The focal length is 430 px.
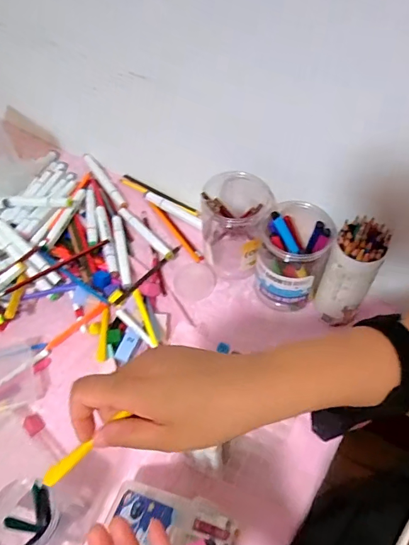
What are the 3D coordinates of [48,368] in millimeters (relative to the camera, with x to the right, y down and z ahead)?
(-225, 139, 624)

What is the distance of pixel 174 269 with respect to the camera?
0.72 m

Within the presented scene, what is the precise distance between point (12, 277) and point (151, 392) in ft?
1.58

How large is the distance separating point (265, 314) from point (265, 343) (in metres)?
0.05

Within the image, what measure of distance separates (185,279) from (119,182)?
26.6 cm

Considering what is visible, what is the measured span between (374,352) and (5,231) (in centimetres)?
62.6

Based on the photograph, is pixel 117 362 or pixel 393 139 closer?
pixel 393 139

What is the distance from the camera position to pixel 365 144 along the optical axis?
503 millimetres

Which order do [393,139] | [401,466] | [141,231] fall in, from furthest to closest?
[141,231] → [393,139] → [401,466]

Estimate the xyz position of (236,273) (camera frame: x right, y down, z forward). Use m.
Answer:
(0.053, 0.002, 0.714)

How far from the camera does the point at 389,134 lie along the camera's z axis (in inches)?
18.76

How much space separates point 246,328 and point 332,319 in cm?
13.0

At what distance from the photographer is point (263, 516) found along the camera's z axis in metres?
0.50

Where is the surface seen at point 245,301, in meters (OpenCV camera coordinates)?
(0.065, 0.047, 0.683)

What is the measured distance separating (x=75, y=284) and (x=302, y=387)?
48.2 cm

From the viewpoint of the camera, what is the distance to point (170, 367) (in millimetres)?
284

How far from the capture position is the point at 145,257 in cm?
73.3

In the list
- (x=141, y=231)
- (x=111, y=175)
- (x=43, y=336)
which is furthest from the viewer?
(x=111, y=175)

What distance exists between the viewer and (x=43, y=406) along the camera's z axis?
59.4cm

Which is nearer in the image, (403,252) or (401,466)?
(401,466)

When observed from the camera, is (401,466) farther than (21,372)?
No

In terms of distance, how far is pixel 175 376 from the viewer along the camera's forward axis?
28.0 cm

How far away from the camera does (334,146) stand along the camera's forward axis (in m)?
0.52
